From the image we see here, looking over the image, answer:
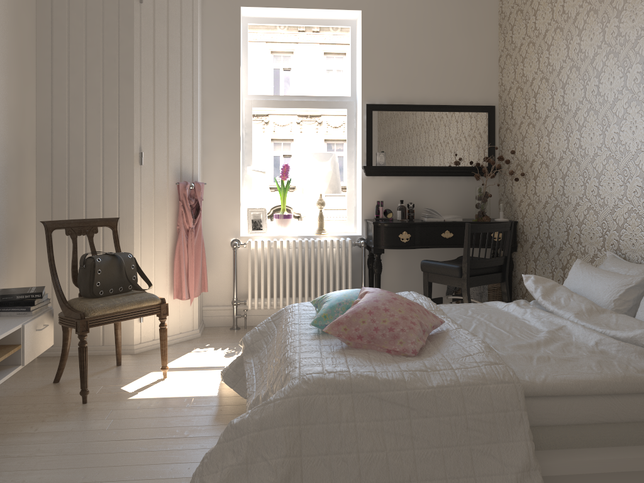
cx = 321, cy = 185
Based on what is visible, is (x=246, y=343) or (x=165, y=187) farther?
(x=165, y=187)

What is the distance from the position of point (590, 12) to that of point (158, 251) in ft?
10.1

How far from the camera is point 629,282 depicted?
2.45m

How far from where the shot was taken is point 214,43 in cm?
429

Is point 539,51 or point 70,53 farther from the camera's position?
point 539,51

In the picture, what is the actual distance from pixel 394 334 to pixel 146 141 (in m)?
2.38

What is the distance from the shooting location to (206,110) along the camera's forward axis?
4.28 metres

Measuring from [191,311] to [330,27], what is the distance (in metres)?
2.54

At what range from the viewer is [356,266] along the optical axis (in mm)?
4394

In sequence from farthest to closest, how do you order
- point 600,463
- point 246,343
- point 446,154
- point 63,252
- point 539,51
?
point 446,154 → point 539,51 → point 63,252 → point 246,343 → point 600,463

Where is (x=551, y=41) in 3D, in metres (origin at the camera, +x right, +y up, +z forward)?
(1.52, 0.95, 3.67)

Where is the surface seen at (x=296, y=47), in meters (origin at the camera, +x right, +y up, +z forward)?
(-0.21, 1.15, 4.63)

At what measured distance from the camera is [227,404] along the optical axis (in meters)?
2.76

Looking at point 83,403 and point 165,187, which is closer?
point 83,403

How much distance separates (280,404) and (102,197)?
242 centimetres

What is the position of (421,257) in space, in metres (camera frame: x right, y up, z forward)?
(0.79, -0.58, 4.44)

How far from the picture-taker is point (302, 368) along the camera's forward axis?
1762 mm

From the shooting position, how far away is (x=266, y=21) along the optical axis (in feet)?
15.1

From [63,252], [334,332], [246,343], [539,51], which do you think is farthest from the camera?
[539,51]

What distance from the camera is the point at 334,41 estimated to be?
4.66 metres

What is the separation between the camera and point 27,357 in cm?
263

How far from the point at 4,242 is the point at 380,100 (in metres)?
2.78

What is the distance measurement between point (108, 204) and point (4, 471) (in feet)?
5.81
